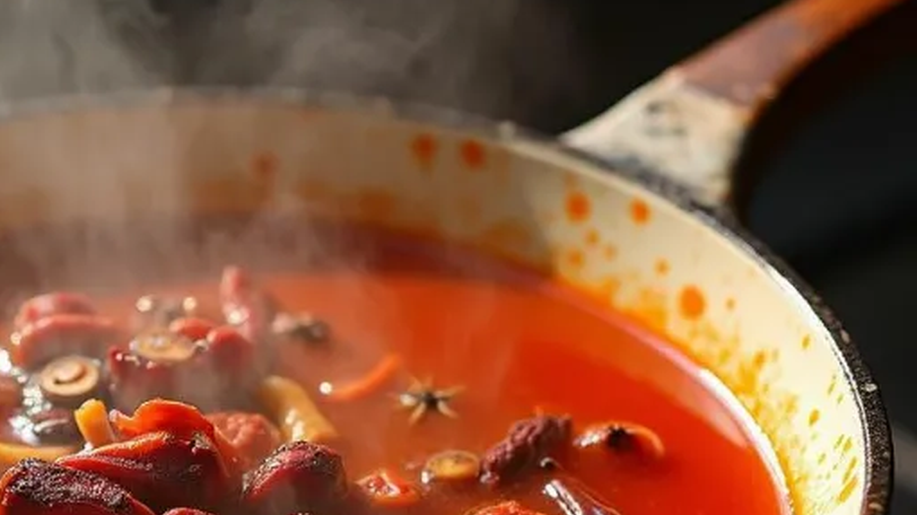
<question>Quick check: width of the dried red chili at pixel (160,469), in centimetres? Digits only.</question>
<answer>1.3</answer>
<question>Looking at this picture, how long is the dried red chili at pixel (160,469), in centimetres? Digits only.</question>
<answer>3.1</answer>
